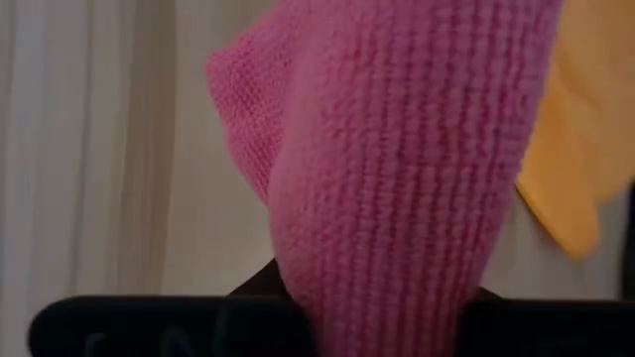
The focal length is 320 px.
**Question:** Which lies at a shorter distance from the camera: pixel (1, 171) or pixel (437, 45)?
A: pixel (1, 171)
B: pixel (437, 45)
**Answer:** B

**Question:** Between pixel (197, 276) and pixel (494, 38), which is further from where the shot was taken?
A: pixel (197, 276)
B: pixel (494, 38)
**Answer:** A

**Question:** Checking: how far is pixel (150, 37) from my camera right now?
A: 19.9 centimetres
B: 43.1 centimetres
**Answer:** A

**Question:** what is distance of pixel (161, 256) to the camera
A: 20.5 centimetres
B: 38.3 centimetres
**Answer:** A

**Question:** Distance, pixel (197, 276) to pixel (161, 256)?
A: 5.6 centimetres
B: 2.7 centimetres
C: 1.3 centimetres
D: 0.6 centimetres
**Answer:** B

